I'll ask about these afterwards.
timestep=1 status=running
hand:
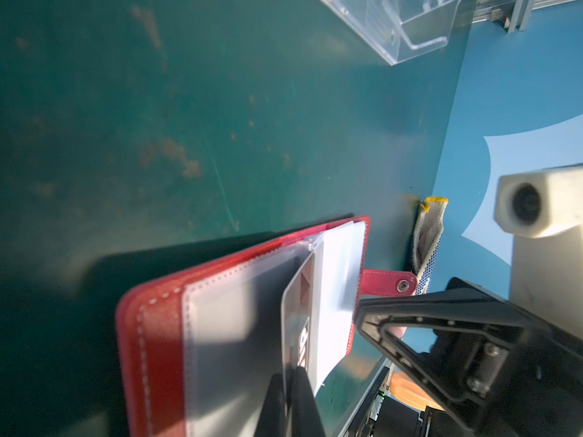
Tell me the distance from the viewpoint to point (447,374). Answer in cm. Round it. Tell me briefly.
Along the camera's viewing axis, point (447,374) is 14 cm out.
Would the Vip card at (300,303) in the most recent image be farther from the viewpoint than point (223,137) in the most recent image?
Yes.
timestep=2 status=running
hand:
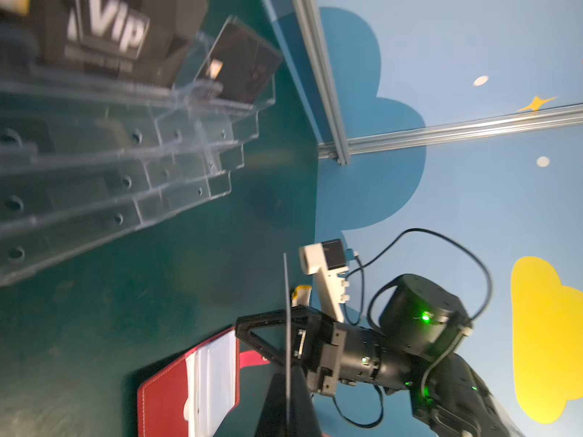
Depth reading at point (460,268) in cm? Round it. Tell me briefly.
Point (460,268) sits 64 cm from the camera.
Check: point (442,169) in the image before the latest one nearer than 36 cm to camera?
No.
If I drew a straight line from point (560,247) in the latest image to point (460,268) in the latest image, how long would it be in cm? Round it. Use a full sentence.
From point (560,247) in the latest image to point (460,268) in the latest image it is 21 cm.
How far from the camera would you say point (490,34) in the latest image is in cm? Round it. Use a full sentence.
Along the camera's viewing axis, point (490,34) in the latest image is 47 cm out.
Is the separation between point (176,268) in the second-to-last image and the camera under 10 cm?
Yes.
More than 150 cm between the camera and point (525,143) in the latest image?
No.
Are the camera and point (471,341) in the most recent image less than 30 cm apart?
No.
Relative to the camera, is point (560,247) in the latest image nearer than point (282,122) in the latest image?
No.
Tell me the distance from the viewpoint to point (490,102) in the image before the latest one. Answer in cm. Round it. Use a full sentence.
In camera coordinates, point (490,102) in the image before the latest one has a depth of 53 cm.
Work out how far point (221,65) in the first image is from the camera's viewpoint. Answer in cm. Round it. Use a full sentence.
Relative to the camera, point (221,65) in the first image sits at a depth of 6 cm.
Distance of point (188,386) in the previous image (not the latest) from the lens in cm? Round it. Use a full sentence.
The distance between the lens and point (188,386) in the previous image (not the latest) is 6 cm.
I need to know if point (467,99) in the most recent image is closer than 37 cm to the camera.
No.
